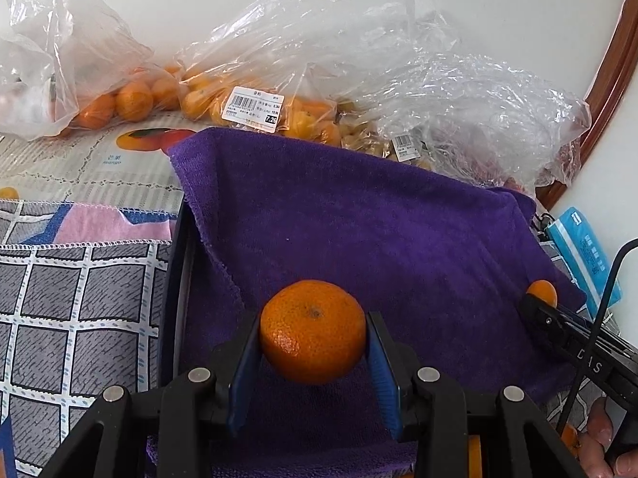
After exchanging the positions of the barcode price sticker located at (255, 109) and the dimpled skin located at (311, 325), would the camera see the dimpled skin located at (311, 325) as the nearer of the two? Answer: No
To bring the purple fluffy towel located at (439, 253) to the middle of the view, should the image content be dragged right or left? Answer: Left
